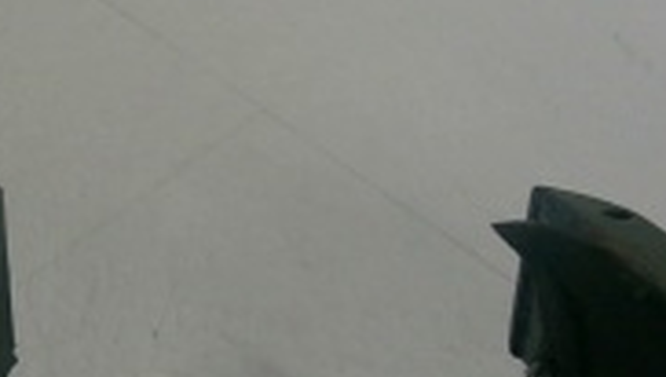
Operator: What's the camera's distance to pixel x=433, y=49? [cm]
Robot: around 20.9 cm
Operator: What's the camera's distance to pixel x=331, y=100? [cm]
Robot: around 19.1 cm
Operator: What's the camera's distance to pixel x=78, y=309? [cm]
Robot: around 14.4 cm
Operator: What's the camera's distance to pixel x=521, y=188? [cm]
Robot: around 18.2 cm
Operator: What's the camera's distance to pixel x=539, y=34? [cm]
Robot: around 21.9 cm
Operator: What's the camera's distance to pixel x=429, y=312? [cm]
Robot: around 15.7 cm
